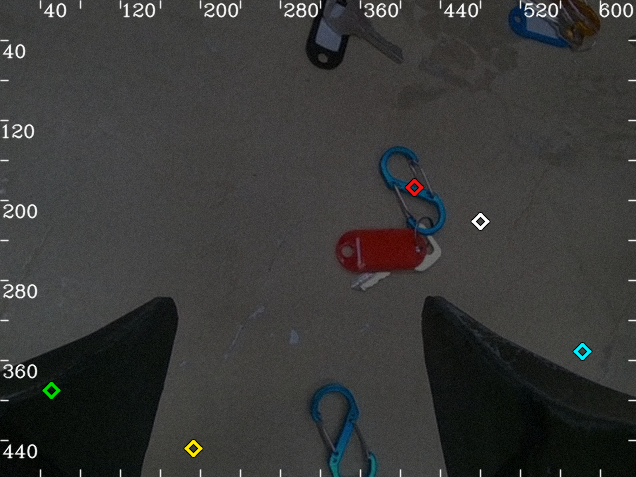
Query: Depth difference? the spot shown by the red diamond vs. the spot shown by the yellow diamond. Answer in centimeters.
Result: Just about 4 cm.
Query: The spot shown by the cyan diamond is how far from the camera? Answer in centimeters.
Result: Maybe 28 cm.
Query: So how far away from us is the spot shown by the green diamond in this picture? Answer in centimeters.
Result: Estimated at 8 cm.
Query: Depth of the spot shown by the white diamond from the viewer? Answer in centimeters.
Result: Roughly 28 cm from the viewpoint.
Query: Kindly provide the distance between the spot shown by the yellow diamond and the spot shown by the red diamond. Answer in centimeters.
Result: I'd say 17 cm.
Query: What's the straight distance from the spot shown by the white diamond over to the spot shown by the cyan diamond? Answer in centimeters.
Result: Around 10 cm, point to point.
